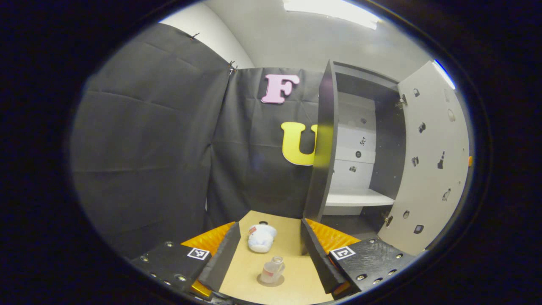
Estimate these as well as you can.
The distance of the surface at (241, 137) from the surface at (193, 98) is about 47cm.
Of the surface at (193, 98) and the surface at (354, 201), the shallower in depth is the surface at (354, 201).
Along the optical axis, the surface at (320, 59) lies beyond the surface at (241, 137) by 71cm.
The camera sees the surface at (176, 225) at a depth of 61cm.
The camera sees the surface at (237, 120) at a depth of 95cm.
Measured in 3D, the distance from the surface at (354, 201) to the surface at (237, 120) is 92cm.
The surface at (302, 126) appears at a camera distance of 88cm.
Measured in 3D, the distance from the surface at (176, 225) to the surface at (302, 126) is 116cm.
